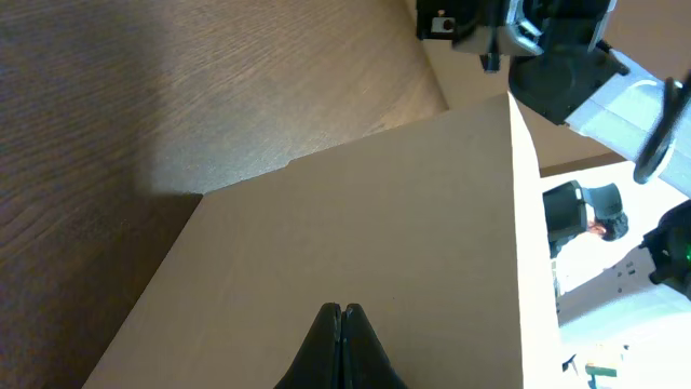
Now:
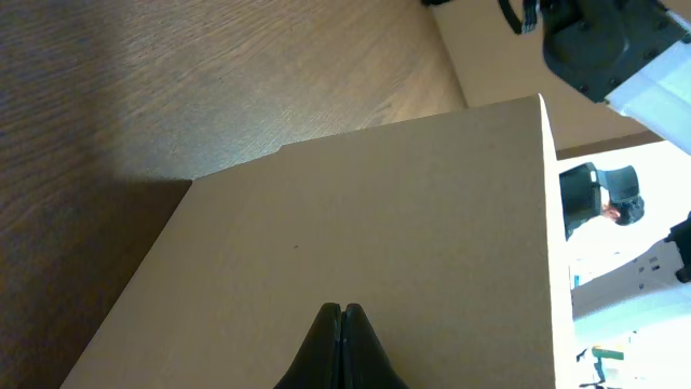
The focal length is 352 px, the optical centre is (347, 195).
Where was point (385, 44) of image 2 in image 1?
[378, 69]
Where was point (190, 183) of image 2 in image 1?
[201, 197]
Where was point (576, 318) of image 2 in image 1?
[562, 324]
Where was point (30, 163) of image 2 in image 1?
[61, 177]
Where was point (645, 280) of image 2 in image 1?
[623, 284]
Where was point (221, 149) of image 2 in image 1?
[229, 166]
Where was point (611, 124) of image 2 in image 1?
[591, 143]
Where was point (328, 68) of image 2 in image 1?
[326, 91]
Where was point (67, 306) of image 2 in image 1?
[90, 309]
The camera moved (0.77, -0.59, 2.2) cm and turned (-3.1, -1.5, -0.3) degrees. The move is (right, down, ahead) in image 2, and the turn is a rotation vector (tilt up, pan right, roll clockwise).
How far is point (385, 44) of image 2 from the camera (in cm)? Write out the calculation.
Same point in image 1: (378, 69)
Lens distortion: small
Without the rotation = (378, 69) rotated by (3.1, 1.5, 0.3) degrees = (389, 47)
Parallax in x = 389 - 385 = 4 px, too small to triangulate
Depth by eye: about 55.8 cm
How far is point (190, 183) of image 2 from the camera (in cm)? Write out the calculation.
Same point in image 1: (201, 197)
Lens distortion: small
Without the rotation = (201, 197) rotated by (3.1, 1.5, 0.3) degrees = (212, 177)
Parallax in x = 212 - 190 = 22 px
Pixels from centre = 212 - 347 = -135 px
Depth = (focal length * move right - pixels from centre * move ahead) / parallax = (352 * 0.77 - (-135) * 2.2) / 22 = (271.04 - (-297)) / 22 = 568.04 / 22 = 25.8 cm
